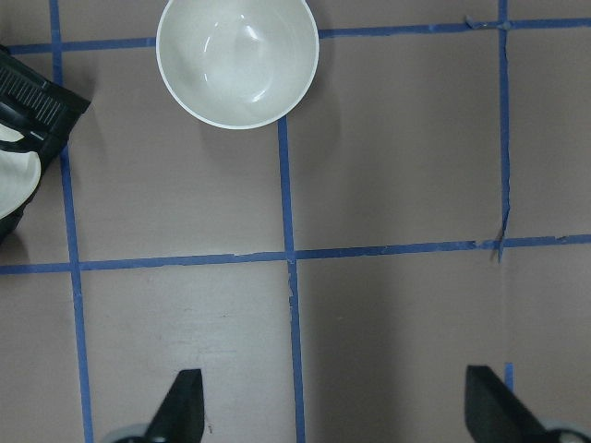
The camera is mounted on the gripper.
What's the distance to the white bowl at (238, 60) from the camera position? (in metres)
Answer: 0.452 m
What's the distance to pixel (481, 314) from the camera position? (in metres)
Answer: 0.481 m
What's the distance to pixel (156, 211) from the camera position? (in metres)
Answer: 0.470 m
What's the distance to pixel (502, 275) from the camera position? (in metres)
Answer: 0.478 m
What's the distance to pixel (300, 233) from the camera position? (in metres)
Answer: 0.473 m
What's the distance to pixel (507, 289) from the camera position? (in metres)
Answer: 0.479 m
